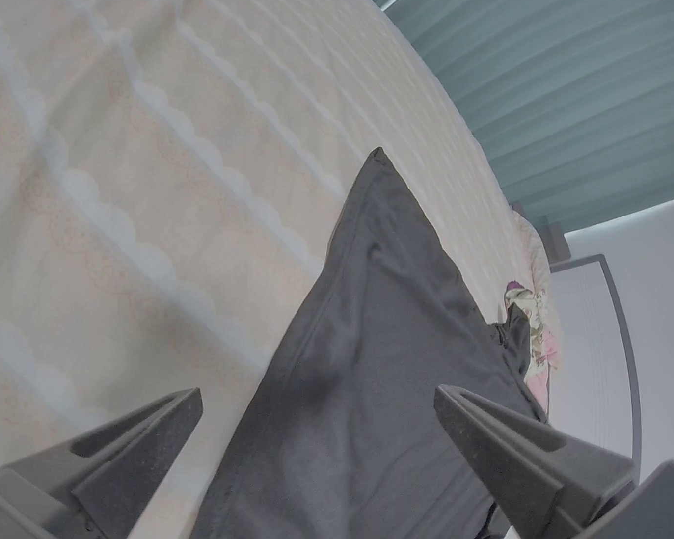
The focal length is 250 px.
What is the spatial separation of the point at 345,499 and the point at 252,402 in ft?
0.35

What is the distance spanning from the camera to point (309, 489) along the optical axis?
13.0 cm

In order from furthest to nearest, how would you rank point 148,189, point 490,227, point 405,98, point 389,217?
point 490,227 → point 405,98 → point 389,217 → point 148,189

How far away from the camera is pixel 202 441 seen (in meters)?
0.10

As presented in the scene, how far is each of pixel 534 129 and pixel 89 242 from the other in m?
1.80

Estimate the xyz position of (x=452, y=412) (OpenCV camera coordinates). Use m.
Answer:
(0.043, 0.051, 0.081)

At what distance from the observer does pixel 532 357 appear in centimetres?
53.3

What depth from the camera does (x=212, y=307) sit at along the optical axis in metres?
0.13

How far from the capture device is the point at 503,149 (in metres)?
1.29

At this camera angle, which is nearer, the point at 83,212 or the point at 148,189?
the point at 83,212

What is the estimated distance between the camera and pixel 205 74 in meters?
0.15

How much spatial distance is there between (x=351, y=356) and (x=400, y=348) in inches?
2.68

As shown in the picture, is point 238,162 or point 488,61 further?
point 488,61

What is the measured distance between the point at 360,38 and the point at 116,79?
20.42 inches

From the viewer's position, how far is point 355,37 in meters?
0.40

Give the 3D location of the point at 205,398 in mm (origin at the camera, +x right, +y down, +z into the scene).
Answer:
(-67, 67, 113)

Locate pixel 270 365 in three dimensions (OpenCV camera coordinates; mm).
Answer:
(-38, 57, 141)

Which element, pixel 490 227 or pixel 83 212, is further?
pixel 490 227

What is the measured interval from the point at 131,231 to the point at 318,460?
17.7 cm

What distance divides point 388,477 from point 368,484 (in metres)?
0.03

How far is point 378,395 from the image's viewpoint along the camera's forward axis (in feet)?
0.65

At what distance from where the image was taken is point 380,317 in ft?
0.73

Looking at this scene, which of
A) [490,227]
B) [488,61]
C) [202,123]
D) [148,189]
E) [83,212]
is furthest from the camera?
[488,61]
